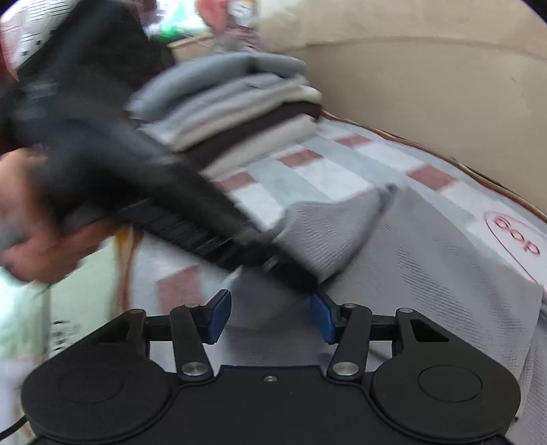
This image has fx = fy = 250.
**Straight-line distance, the point at 394,369 to the point at 267,329?
[A] 0.043 m [B] 0.072 m [C] 0.120 m [D] 0.026 m**
[C]

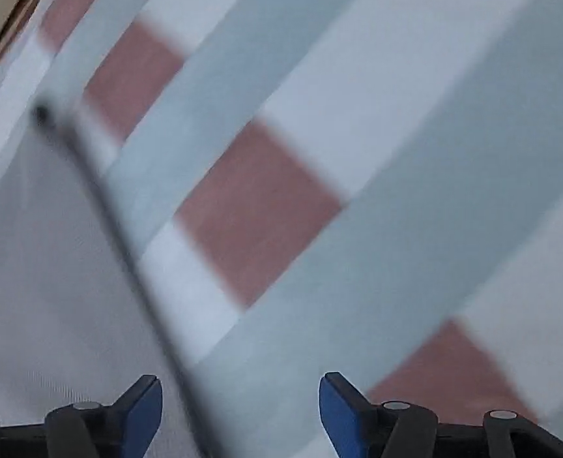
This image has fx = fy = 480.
**Straight-line distance, the point at 178,166 to the point at 376,266?
[A] 0.120 m [B] 0.084 m**
[A]

